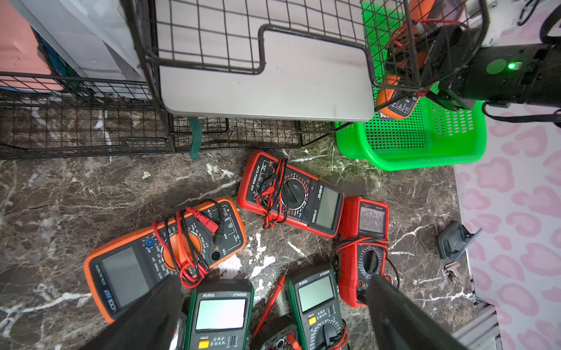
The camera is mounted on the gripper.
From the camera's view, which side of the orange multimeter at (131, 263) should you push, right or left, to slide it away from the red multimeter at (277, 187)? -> right
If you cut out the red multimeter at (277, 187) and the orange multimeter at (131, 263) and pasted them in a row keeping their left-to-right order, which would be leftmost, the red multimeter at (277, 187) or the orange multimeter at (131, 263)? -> the orange multimeter
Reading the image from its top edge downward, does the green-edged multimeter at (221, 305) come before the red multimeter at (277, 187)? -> no
